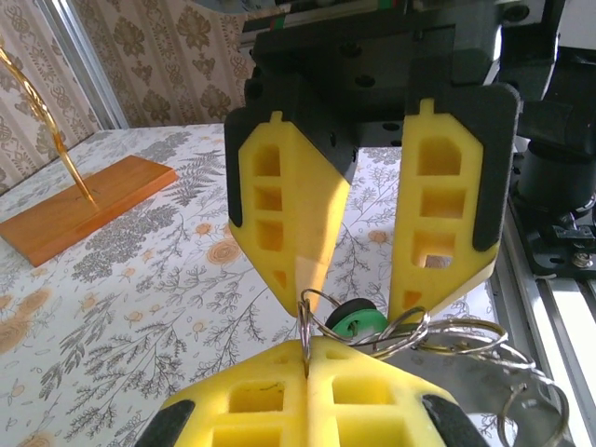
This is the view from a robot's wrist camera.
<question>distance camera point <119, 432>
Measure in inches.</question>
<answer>9.9 inches.</answer>
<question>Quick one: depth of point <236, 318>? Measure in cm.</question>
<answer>31.5 centimeters.</answer>
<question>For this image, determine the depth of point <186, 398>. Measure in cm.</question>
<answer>6.5 centimeters.</answer>
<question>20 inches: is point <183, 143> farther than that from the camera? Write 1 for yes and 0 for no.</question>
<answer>1</answer>
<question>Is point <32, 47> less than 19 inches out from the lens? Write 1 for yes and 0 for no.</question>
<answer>0</answer>
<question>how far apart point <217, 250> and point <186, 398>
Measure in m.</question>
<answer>0.335 meters.</answer>
